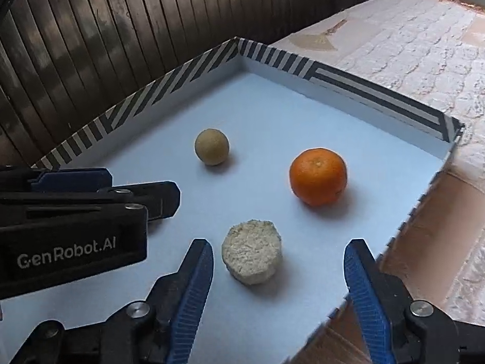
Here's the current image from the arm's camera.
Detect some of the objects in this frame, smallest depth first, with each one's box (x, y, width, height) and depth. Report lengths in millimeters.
1. round beige chunk: [222, 219, 60, 66]; 153 mm
2. small brown ball: [195, 129, 35, 37]; 212 mm

